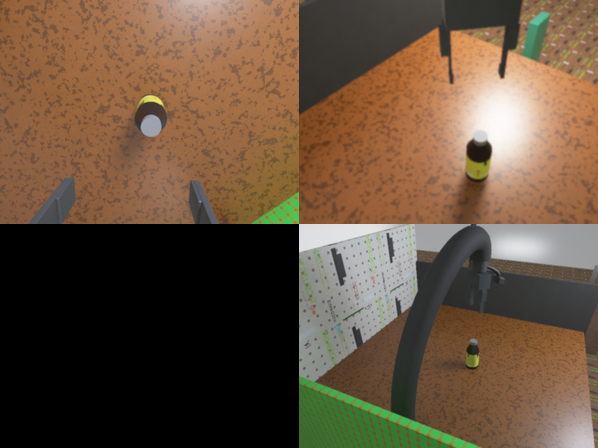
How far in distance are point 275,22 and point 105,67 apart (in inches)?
13.88

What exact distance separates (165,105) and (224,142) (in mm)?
165

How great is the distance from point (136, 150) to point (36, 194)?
0.28 meters

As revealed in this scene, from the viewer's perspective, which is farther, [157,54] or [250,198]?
[250,198]

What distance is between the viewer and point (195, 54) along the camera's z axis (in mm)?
358

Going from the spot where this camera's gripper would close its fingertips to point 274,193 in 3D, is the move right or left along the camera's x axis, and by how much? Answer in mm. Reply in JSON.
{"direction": "right", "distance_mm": 329}

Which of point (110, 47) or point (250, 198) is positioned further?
point (250, 198)

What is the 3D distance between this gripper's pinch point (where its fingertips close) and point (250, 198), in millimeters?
460

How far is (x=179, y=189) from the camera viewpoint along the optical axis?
17.22 inches

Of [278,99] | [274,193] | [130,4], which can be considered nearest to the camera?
[130,4]

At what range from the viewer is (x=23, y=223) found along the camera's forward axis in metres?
0.46

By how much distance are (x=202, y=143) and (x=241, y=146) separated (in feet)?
0.30

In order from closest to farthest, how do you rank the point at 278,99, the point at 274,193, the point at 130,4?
1. the point at 130,4
2. the point at 278,99
3. the point at 274,193

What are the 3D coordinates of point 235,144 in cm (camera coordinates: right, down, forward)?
(20.1, 7.6, 40.8)

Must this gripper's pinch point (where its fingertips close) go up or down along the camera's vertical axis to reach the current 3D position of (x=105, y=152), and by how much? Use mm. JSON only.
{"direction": "down", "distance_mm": 45}

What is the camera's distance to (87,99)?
1.248 ft

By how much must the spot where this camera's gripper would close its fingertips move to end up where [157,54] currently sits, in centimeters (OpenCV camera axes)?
(2.8, -17.0, 24.5)

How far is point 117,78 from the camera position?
370mm

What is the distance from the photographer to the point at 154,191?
43.8cm

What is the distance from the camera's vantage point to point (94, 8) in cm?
33.7

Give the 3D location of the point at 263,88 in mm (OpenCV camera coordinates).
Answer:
(247, -50, 376)

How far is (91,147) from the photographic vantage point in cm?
40.9

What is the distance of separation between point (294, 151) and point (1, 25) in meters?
0.69

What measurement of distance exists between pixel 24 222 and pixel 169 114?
47.9 cm

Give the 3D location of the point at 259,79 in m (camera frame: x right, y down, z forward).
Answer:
(0.234, -0.069, 0.371)

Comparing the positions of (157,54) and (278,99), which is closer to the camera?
(157,54)

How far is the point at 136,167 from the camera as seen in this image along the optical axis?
1.384ft
